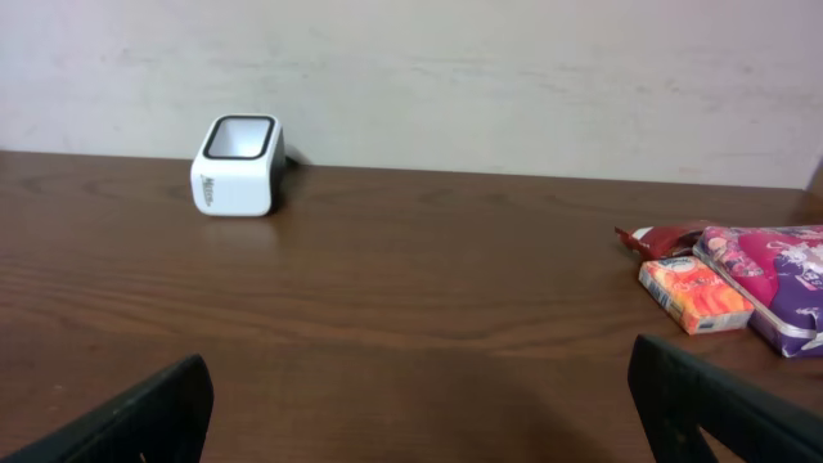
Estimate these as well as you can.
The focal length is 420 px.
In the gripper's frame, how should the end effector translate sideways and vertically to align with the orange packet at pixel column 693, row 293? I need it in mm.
Right: 240 mm, then down: 123 mm
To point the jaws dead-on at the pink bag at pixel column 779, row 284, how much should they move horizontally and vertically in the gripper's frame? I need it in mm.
Right: 293 mm, then down: 104 mm
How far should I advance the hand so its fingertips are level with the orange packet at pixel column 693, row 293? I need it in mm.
About 226 mm
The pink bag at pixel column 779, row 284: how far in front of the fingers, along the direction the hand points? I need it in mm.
About 210 mm
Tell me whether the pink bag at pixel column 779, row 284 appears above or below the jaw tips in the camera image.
Above
